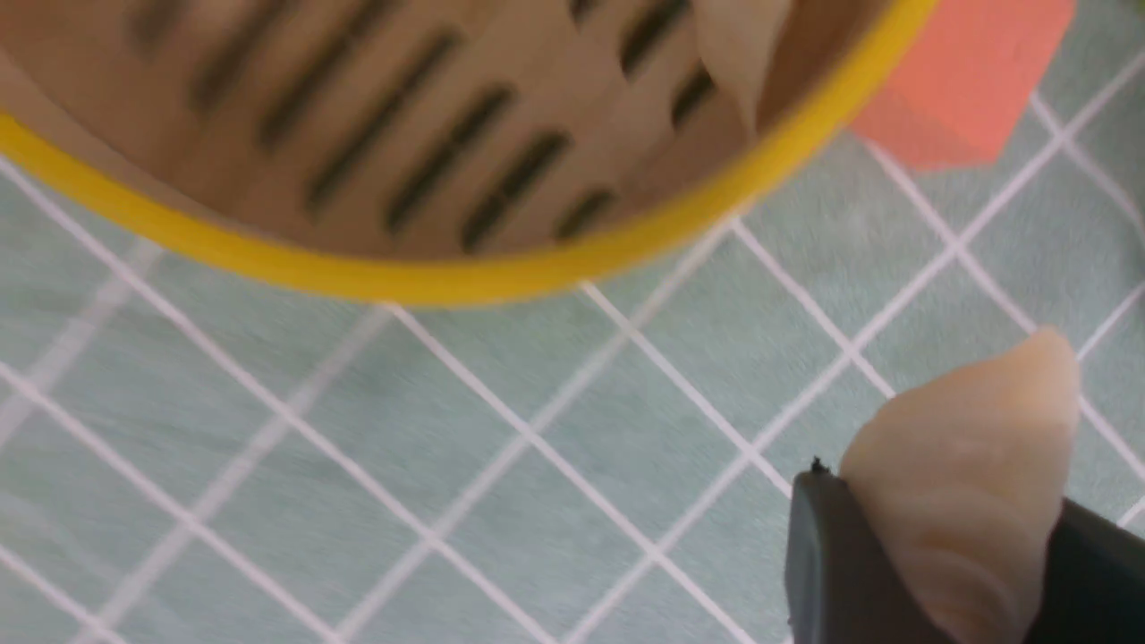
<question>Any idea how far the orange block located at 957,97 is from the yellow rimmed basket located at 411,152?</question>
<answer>11.8 centimeters</answer>
